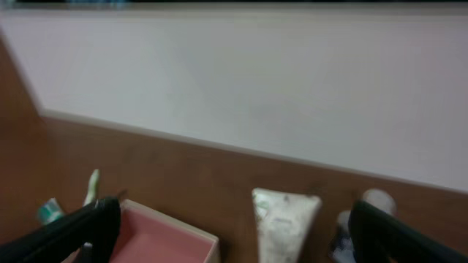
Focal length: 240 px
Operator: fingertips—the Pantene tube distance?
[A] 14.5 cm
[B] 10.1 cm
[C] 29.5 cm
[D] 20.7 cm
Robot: [D]
